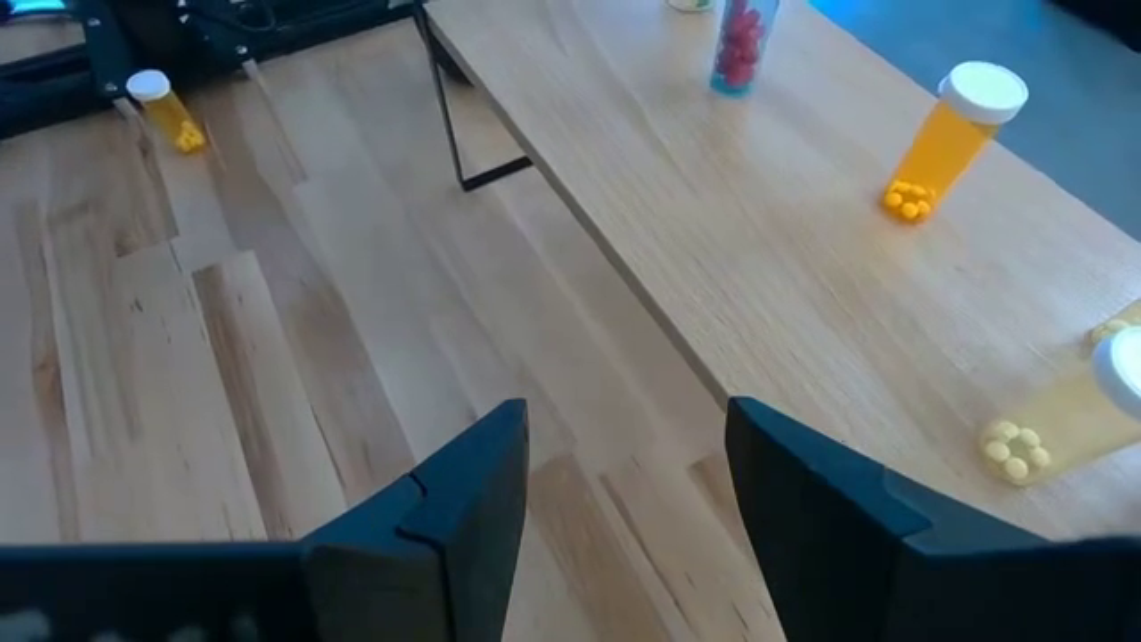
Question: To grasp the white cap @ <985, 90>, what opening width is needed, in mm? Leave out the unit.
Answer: 26

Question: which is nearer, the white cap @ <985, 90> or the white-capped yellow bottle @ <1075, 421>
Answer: white-capped yellow bottle

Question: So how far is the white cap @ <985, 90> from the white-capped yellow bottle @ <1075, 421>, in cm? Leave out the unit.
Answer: 11.7

